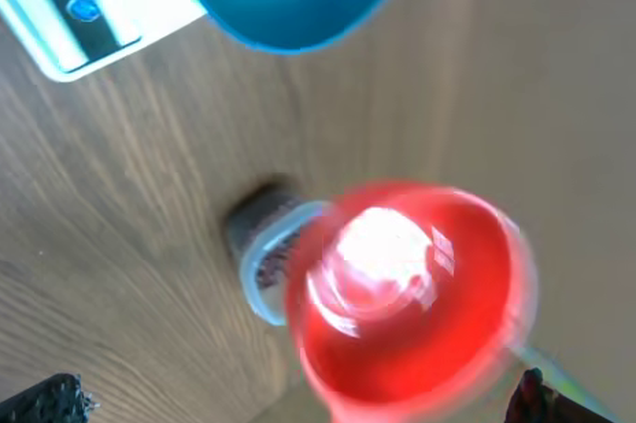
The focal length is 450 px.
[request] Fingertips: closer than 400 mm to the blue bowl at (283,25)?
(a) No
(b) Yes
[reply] (b) Yes
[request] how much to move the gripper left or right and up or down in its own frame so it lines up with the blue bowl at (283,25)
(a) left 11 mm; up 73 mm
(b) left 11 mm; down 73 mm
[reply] (a) left 11 mm; up 73 mm
